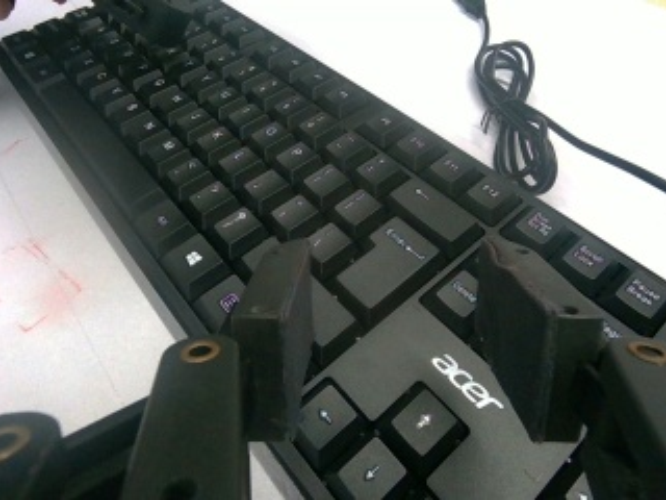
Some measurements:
The z-distance from the camera to the point at 209,207 is 17.2 cm.
The point at 533,155 is at a depth of 18.1 cm.
The distance between the camera and the point at 13,369 comes out to 15.9 cm.
Measured point to point, the point at 533,155 and the point at 209,207 are 13.1 cm apart.
distance from the point at 13,369 to the point at 90,357 is roughly 2.6 cm
The distance from the point at 69,280 to the point at 92,190 is 3.8 cm.
